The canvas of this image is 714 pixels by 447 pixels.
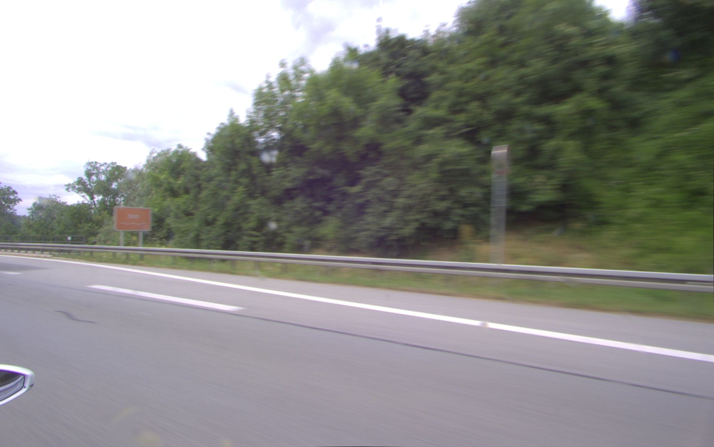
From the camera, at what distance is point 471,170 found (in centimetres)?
1342

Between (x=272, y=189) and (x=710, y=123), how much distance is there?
650 inches

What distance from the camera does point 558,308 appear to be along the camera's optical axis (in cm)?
742

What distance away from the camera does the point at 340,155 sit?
50.4 feet

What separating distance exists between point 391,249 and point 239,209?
911 centimetres

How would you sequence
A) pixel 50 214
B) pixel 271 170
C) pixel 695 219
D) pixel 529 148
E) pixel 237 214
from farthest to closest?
1. pixel 50 214
2. pixel 271 170
3. pixel 237 214
4. pixel 529 148
5. pixel 695 219

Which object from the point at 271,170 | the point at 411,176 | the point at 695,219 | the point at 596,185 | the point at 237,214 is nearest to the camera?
the point at 695,219

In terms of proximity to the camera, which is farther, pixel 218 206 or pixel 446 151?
pixel 218 206

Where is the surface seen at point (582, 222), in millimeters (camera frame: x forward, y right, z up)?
(12755, 7878, 279)

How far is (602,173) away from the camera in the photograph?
12244mm

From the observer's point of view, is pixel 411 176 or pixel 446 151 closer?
pixel 446 151

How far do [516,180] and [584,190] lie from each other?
209 cm

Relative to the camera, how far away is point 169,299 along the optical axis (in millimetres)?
8519

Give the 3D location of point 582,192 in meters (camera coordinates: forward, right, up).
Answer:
(11.71, 7.21, 1.17)

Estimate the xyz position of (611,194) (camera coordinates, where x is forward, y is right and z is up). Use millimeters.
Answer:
(11890, 8289, 1131)

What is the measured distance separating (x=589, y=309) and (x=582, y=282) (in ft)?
1.83

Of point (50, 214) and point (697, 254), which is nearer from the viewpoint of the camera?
point (697, 254)

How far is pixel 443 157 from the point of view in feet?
43.3

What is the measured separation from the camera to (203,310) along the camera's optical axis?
7334 millimetres

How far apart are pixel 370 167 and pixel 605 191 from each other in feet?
27.6

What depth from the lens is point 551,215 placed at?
42.8 feet

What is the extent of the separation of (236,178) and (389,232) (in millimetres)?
9336

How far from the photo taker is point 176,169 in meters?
27.0
